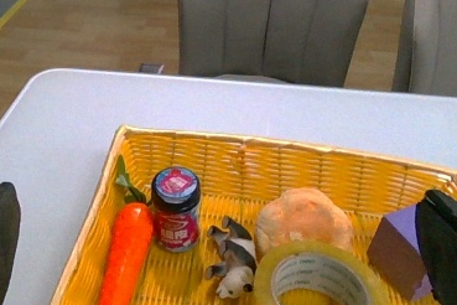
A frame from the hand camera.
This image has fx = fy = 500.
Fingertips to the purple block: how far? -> about 16.8 inches
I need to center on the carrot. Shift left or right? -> left
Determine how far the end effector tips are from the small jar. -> about 14.4 inches
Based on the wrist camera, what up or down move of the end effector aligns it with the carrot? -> down by 10.9 inches
